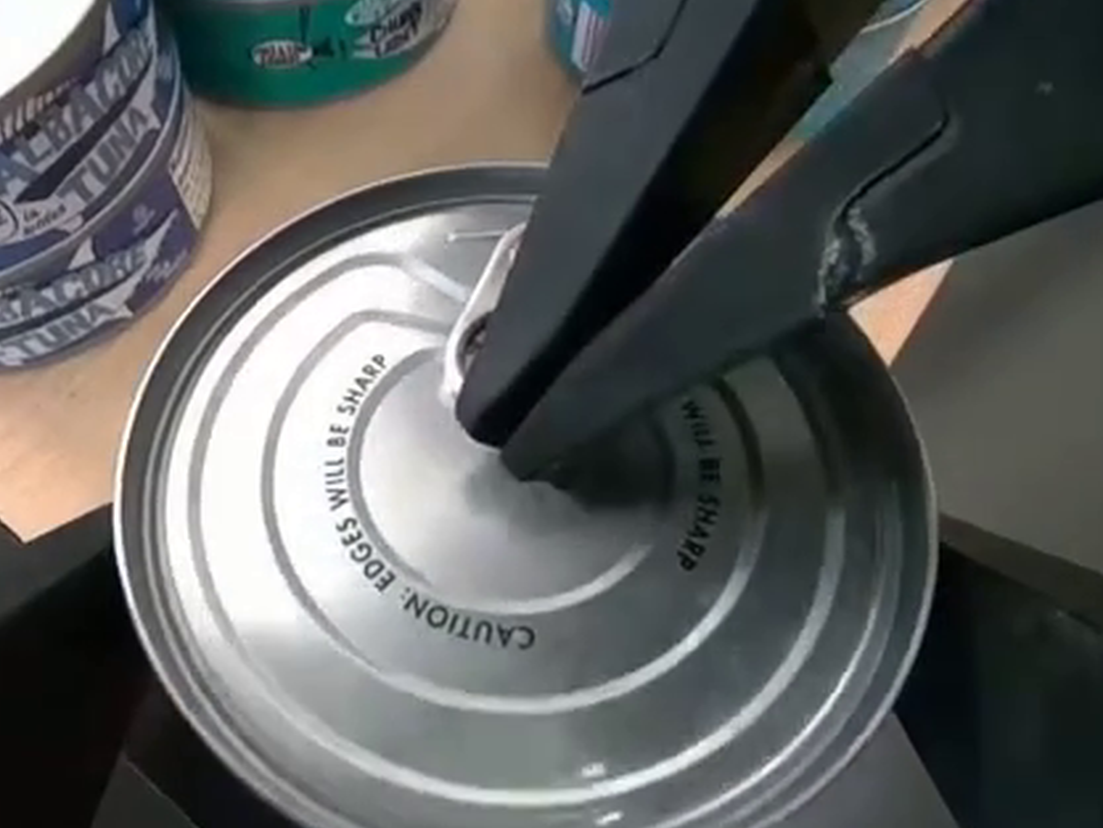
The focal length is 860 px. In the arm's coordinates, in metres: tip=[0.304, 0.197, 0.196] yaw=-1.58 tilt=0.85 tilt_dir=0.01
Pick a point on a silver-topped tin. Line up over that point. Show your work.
Silver-topped tin: at (368, 580)
Where the gripper would land: (510, 523)
Offset right in the picture ~ -0.016 m
Offset up in the picture ~ -0.012 m
Picture right, in the arm's axes = (cos(yaw), sin(yaw)) = (cos(-1.58), sin(-1.58)) = (-0.009, -1.000)
Picture up, in the arm's axes = (-sin(yaw), cos(yaw)) = (1.000, -0.009)
Move = offset right * picture right + offset up * picture up = -0.016 * (-0.009, -1.000) + (-0.012) * (1.000, -0.009) = (-0.012, 0.016) m
Target = tip + move = (0.304, 0.197) + (-0.012, 0.016) = (0.292, 0.213) m
Length of the move = sqrt((-0.012)**2 + 0.016**2) = 0.02000 m
Lined up before moving (within 0.02 m)? 0.02000 >= 0.02, so no
